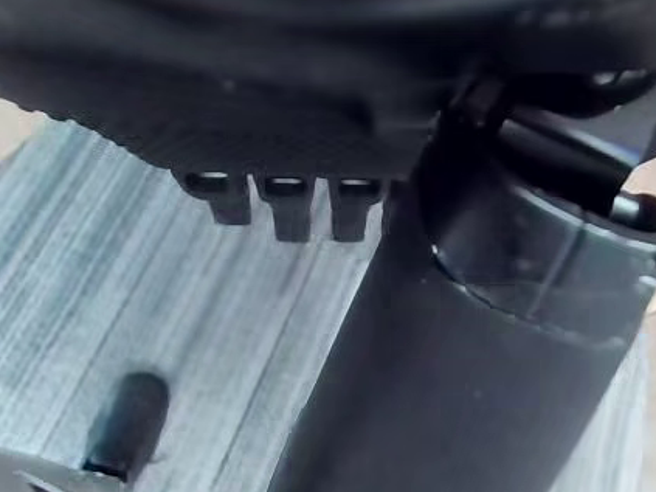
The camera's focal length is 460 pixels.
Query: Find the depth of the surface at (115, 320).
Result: I'd estimate 59.3 cm.
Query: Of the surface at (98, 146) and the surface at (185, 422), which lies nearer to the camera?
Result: The surface at (185, 422) is nearer the lens.
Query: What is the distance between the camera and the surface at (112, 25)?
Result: Roughly 4.9 cm.
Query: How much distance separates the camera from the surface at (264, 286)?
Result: Looks like 64.7 cm.
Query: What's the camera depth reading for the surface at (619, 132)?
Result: That's 5.4 cm.
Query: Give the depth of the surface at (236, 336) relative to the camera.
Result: Looks like 61.8 cm.
